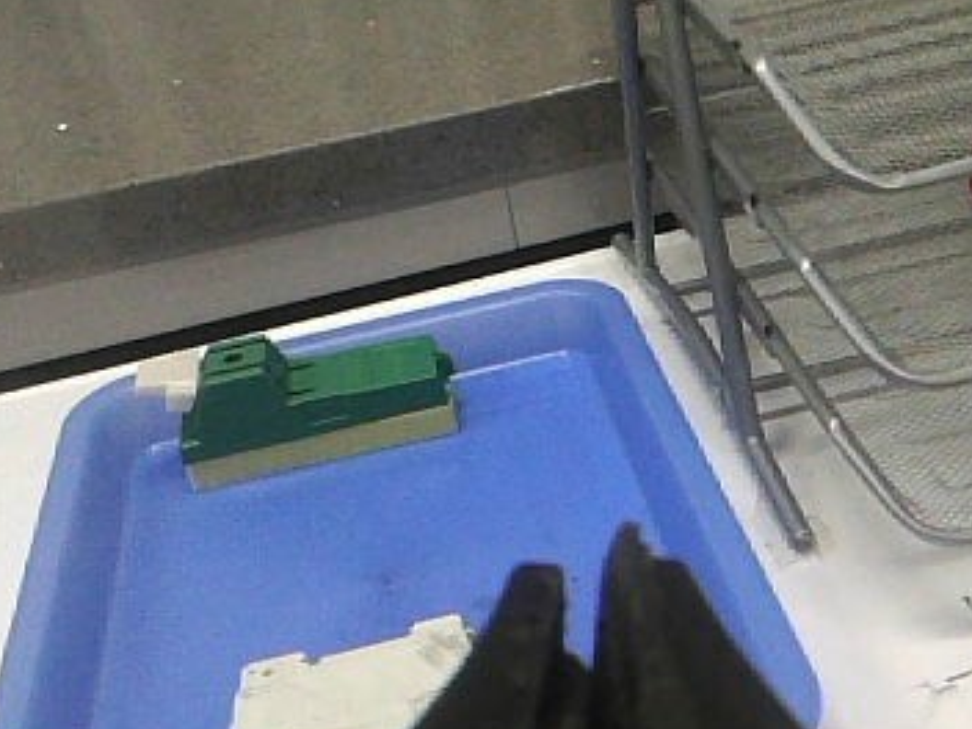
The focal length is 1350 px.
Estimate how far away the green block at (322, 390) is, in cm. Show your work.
Actual span: about 11.7 cm
Edge pixels: (184, 422), (450, 361)
Span in pixels = sqrt((450 - 184)^2 + (422 - 361)^2) = 273 px
Depth = focal length * actual span / span in pixels = 1350 * 11.7 / 273 = 57.9 cm
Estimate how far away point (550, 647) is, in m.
0.10
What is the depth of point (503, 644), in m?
0.10
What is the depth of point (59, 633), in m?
0.49
